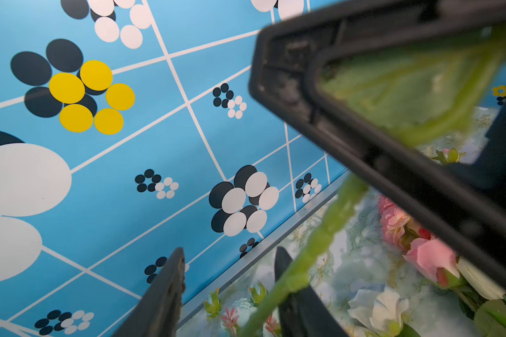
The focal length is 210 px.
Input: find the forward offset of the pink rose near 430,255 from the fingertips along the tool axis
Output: around 13.6 cm
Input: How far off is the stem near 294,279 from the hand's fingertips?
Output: around 3.4 cm
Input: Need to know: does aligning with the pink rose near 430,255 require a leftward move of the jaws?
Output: no
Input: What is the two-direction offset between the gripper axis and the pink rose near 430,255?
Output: right by 29.9 cm, down by 18.9 cm
